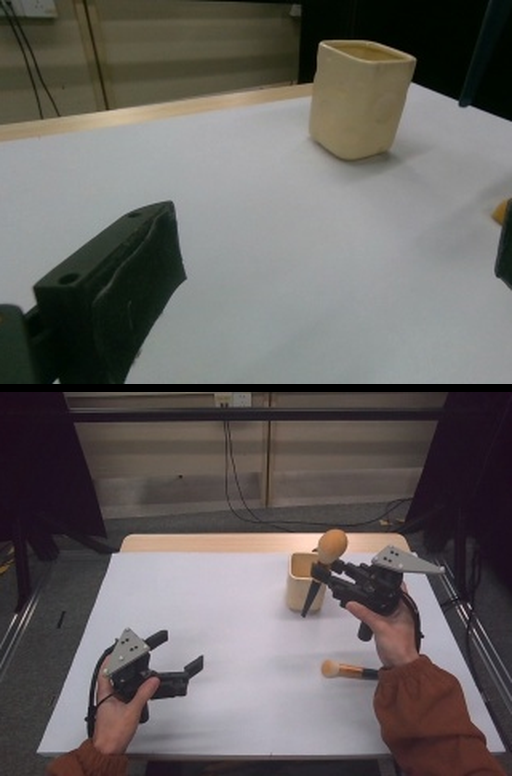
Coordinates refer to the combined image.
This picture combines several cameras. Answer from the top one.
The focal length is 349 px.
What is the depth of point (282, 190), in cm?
32.1
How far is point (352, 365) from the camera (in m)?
0.191
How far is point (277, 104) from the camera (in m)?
0.494
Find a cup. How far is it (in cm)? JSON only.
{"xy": [360, 99], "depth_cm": 33.4}
